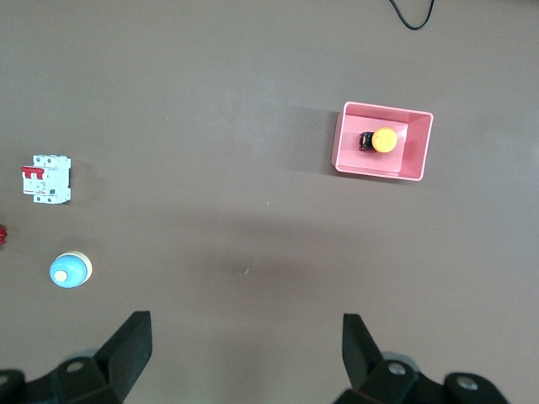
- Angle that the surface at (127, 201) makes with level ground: 0 deg
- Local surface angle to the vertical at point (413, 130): 7 deg
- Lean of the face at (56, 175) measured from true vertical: 7 deg
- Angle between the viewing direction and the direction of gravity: 8 deg
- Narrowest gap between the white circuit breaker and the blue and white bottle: 0.090 m
